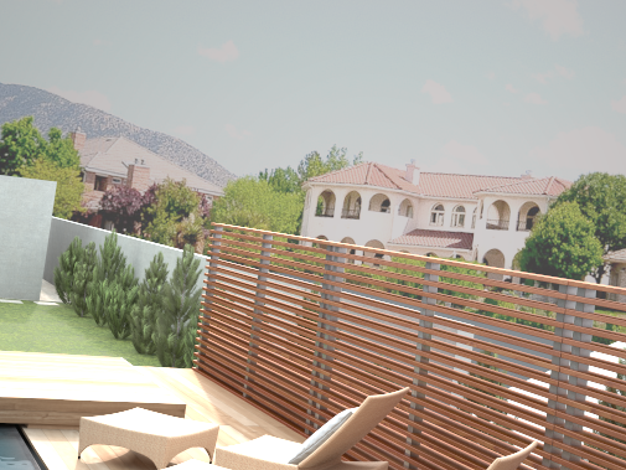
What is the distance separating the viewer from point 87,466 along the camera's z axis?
8.13 metres

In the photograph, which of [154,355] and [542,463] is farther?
[154,355]

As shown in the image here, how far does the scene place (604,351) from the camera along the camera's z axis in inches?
245

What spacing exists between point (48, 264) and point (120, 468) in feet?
79.9

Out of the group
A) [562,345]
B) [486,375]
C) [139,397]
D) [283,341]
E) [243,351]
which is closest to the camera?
[562,345]

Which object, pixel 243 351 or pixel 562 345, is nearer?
pixel 562 345

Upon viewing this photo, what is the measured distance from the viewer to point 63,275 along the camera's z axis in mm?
25144

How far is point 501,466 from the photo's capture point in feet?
19.1

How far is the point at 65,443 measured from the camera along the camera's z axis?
879 centimetres

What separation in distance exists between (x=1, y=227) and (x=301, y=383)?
17.1m

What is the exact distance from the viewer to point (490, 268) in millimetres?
7424

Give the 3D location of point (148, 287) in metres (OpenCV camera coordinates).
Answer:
(-2.76, 0.85, 18.87)

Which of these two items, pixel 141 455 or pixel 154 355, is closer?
pixel 141 455

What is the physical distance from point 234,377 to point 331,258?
2.47 meters

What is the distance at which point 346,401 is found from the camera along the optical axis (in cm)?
940

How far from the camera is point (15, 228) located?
25.9 metres

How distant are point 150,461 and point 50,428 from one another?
1.20 metres

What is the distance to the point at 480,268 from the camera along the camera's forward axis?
7.54 metres

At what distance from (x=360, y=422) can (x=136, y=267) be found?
50.1 ft

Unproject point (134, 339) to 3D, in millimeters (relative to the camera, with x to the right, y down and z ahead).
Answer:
(-2940, 1691, 18663)

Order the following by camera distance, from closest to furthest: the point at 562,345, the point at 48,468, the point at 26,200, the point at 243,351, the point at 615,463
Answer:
the point at 615,463
the point at 562,345
the point at 48,468
the point at 243,351
the point at 26,200

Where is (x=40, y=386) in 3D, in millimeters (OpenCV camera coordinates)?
(-2320, 1270, 9725)

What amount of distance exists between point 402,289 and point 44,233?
62.0 feet
